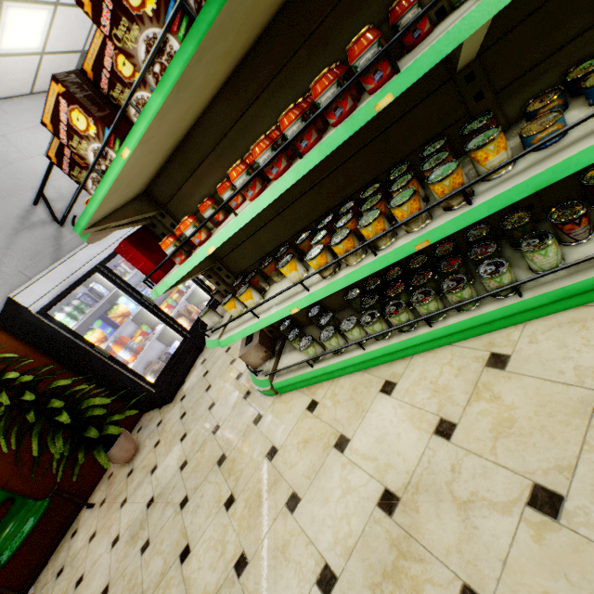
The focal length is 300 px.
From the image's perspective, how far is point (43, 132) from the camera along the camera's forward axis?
17.6ft

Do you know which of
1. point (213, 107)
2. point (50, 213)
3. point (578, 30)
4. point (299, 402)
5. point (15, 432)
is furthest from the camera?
point (50, 213)

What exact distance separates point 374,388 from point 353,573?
92 cm

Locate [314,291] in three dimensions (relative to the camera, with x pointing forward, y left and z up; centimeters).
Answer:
(175, -10, 3)

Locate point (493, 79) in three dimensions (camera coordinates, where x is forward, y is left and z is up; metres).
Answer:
(1.42, -0.94, 1.04)

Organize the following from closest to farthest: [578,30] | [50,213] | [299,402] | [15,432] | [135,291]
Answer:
[578,30], [299,402], [15,432], [135,291], [50,213]

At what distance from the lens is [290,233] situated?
7.28 feet

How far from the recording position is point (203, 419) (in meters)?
3.25

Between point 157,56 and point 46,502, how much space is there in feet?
14.3

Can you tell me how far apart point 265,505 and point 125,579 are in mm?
1480

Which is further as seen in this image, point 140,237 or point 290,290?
point 140,237

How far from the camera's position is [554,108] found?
127cm

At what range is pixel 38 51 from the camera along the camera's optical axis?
4.88m

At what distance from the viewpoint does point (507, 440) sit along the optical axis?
126 centimetres

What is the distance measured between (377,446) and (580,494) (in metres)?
0.83

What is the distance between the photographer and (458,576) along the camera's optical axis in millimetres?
1077

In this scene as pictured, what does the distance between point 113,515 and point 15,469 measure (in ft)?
4.86

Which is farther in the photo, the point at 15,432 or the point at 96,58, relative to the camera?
the point at 15,432

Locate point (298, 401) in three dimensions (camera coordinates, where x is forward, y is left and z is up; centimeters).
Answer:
(237, -1, -83)

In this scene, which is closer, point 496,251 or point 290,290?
point 496,251

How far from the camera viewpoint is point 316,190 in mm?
1965

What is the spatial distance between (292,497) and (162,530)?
55.3 inches

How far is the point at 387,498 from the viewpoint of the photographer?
142cm
